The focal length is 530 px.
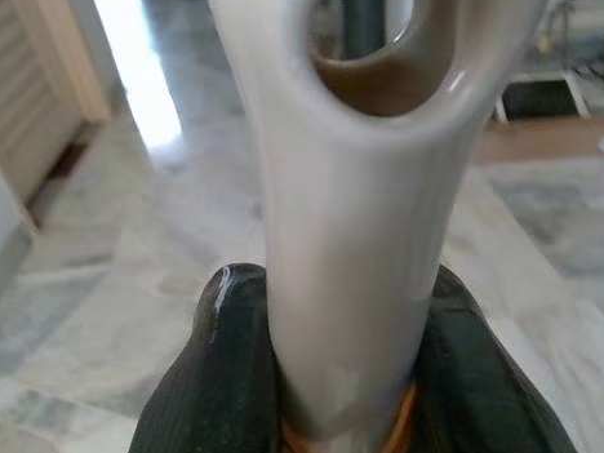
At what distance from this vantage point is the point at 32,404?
0.979m

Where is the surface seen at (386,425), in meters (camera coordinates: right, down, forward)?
(0.012, 0.027, 0.070)

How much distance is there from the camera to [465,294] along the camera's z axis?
0.077 meters

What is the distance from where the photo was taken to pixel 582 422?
863 mm

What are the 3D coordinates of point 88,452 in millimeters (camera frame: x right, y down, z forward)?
(-374, 396, 891)

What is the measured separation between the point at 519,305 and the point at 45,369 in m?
0.964

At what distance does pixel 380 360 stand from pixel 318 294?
0.012 m

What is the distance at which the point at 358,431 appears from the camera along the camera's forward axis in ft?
0.228

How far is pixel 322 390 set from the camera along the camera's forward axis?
0.215ft

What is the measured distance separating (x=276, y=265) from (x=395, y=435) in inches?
1.26

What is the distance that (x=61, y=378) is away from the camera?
1020 millimetres

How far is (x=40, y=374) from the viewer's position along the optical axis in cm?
103.4

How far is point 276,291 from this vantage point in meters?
0.063

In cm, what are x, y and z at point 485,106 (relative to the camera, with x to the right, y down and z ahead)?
(2.2, -1.4, 6.5)

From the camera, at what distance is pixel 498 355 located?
67 millimetres

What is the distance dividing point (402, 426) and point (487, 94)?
0.045m
